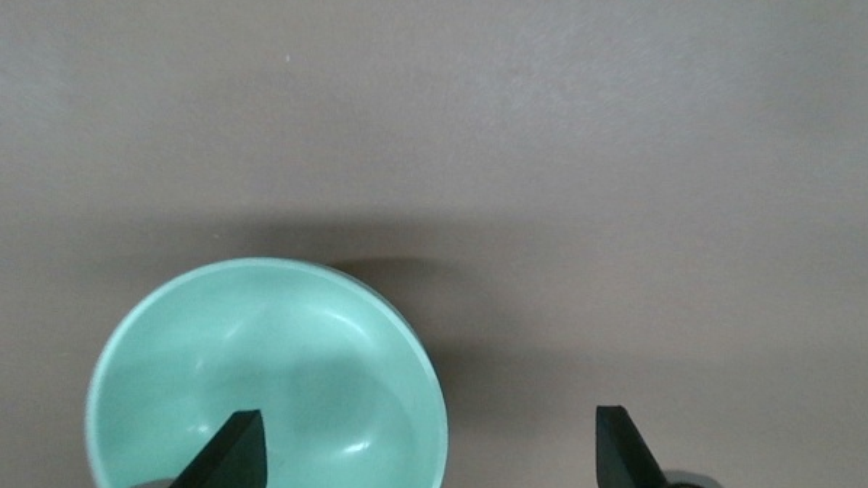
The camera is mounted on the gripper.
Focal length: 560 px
The lateral offset of the green bowl located at (291, 359) from the gripper fingertips is 2.5 inches left.
Measured along the approach axis, the fingertips are short of the green bowl located at (291, 359) by 3.0 inches.
